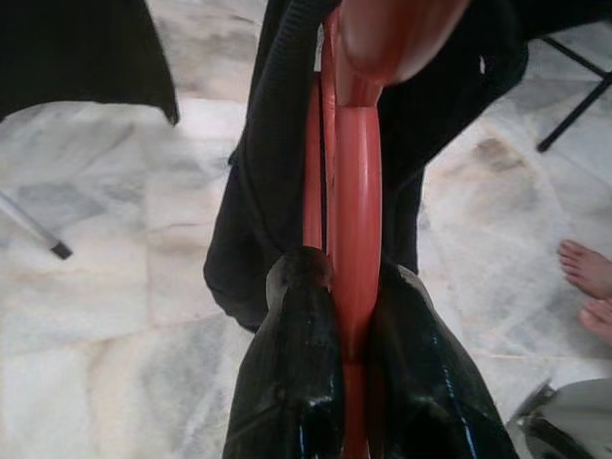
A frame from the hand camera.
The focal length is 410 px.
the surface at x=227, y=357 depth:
758 millimeters.
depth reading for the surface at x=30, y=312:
770 millimeters.
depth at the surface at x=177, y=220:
858 millimeters.
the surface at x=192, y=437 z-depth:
706 millimeters.
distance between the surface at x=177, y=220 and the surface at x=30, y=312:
323 millimeters.
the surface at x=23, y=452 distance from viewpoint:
680 millimeters.
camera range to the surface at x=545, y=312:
839 millimeters.
